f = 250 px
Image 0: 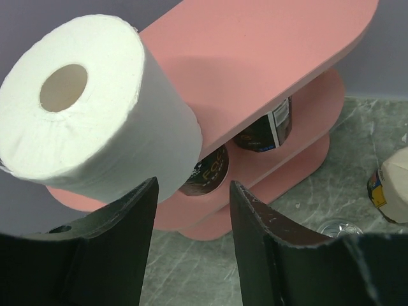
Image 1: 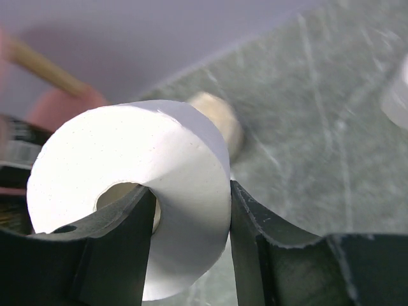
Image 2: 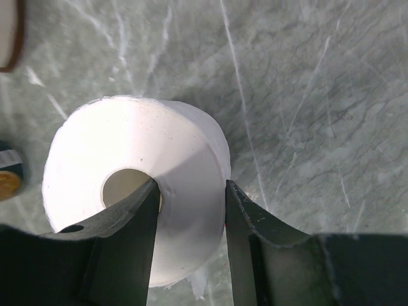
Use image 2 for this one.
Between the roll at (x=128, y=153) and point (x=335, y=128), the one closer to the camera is the roll at (x=128, y=153).
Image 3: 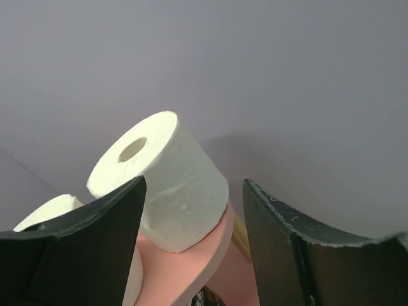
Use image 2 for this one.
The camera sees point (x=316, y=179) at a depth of 24.2 cm.
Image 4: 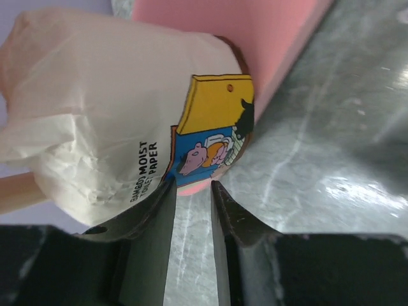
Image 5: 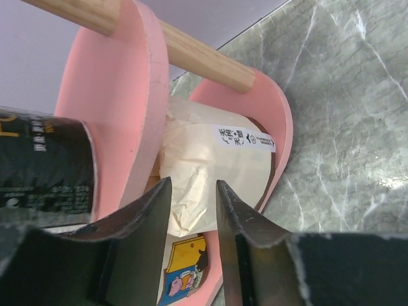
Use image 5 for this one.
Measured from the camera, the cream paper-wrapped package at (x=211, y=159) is 18.8 cm away.
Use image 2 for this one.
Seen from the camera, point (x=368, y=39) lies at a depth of 21.2 cm.
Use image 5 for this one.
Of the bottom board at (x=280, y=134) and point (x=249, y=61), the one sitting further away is point (x=249, y=61).
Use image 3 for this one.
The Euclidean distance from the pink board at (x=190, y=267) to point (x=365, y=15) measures 29.7 cm.
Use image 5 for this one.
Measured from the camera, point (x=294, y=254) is 3.4 cm away.
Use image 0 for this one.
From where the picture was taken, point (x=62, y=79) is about 15.3 cm away.
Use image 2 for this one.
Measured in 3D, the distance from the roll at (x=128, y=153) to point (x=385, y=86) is 22.5 cm.
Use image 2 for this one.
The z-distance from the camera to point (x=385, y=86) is 21.7 cm.
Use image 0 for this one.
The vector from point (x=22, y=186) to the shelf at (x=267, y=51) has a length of 36.7 cm.
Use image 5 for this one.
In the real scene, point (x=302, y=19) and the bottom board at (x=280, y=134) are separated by 14.0 cm, point to point.
